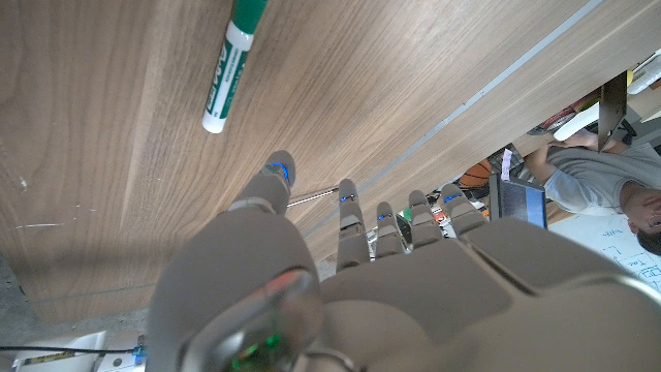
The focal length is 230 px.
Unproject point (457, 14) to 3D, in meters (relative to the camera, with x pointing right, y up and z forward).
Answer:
(0.117, 0.156, 0.213)

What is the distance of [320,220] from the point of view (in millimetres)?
546

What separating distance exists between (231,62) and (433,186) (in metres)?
0.551

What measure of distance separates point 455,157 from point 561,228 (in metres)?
1.653

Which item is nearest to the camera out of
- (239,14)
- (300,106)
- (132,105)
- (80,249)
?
(239,14)

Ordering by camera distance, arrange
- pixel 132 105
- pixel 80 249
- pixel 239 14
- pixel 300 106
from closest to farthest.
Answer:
pixel 239 14, pixel 132 105, pixel 300 106, pixel 80 249

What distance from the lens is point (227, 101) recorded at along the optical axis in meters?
0.195

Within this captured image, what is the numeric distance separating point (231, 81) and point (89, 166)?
0.580 feet

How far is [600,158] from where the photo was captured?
1.120m

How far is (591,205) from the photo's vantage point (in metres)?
1.105

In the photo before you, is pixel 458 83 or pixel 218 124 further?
pixel 458 83

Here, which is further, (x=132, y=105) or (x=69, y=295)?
(x=69, y=295)

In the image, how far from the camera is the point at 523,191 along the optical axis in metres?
0.758

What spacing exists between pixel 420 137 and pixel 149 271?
1.931ft

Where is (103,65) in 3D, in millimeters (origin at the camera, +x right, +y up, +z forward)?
(-161, 85, 161)

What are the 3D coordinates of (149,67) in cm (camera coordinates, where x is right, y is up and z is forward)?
(-13.6, 8.9, 17.1)

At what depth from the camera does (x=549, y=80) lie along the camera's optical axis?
353 mm

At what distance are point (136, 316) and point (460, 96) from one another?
0.973 meters

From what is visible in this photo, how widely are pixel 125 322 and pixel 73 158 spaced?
704 millimetres

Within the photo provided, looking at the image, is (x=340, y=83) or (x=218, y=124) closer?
(x=218, y=124)

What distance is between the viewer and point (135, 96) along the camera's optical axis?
0.185 metres

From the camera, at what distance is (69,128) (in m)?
0.190

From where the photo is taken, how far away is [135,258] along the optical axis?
416mm
